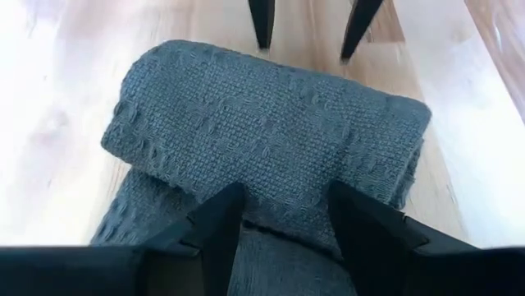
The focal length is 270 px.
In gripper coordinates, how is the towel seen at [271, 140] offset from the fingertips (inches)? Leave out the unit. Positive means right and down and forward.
[-0.3, -0.9, 0.3]
